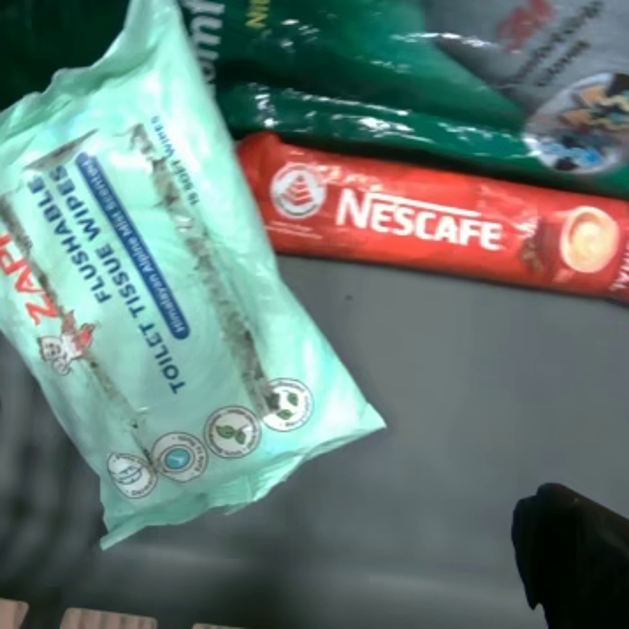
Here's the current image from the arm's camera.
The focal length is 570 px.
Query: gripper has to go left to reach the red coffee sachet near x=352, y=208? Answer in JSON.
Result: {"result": false}
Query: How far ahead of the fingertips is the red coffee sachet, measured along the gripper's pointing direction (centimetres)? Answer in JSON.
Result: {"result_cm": 8.3}
